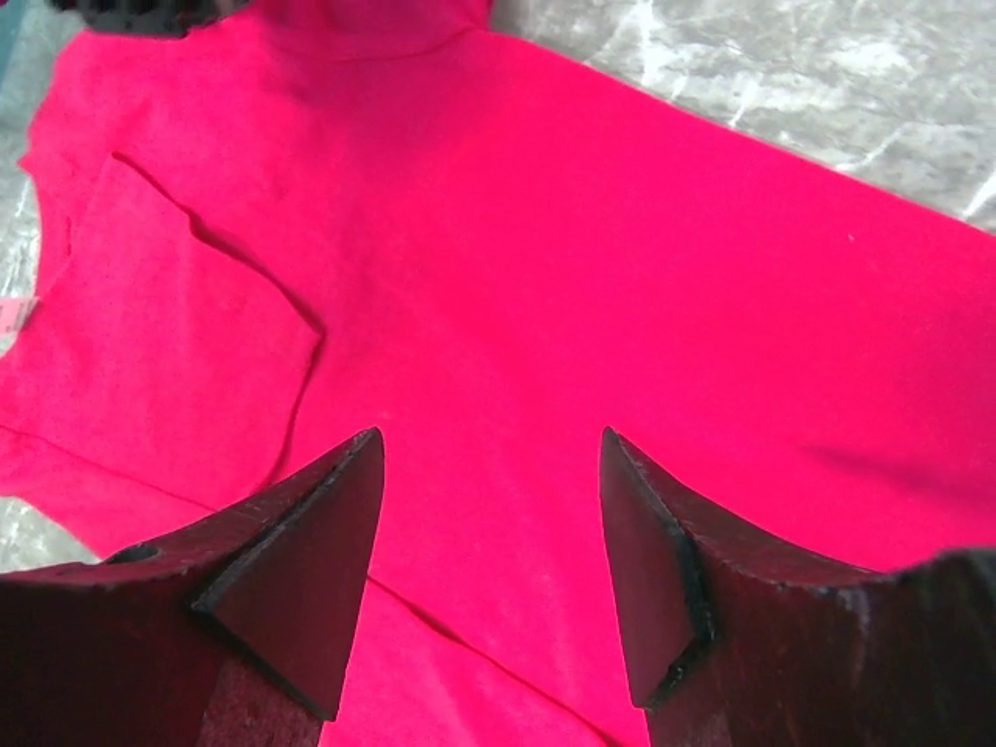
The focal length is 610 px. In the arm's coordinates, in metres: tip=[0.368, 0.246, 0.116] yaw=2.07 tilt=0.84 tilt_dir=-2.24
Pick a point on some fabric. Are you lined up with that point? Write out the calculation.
Fabric: at (336, 218)
Going straight down, the gripper lands at: (603, 389)
Gap right in the picture ≈ -0.125 m
Gap up in the picture ≈ 0.072 m
Picture right, in the arm's axes = (cos(yaw), sin(yaw)) = (cos(2.07), sin(2.07)) = (-0.479, 0.878)
Picture up, in the arm's axes = (-sin(yaw), cos(yaw)) = (-0.878, -0.479)
Move = gap right * picture right + gap up * picture up = -0.125 * (-0.479, 0.878) + 0.072 * (-0.878, -0.479) = (-0.003, -0.144) m
Goal = tip + move = (0.368, 0.246) + (-0.003, -0.144) = (0.365, 0.102) m
Distance to move = sqrt((-0.003)^2 + (-0.144)^2) = 0.144 m
Lined up (within 0.02 m)? 0.144 >= 0.02, so no
